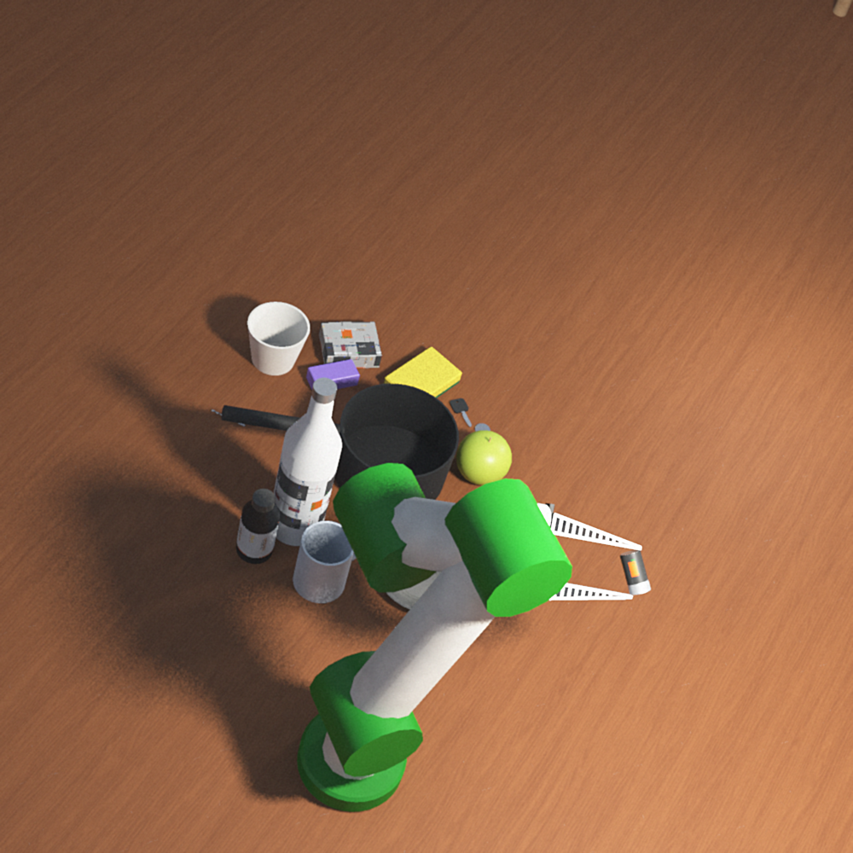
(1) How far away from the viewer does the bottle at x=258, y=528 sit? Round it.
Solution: 7ft
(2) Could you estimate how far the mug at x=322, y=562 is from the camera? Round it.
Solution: 8ft
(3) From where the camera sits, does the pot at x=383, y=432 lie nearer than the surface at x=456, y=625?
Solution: no
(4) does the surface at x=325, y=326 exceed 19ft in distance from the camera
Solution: no
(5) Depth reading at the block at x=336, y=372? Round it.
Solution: 8ft
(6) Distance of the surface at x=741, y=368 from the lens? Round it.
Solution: 9ft
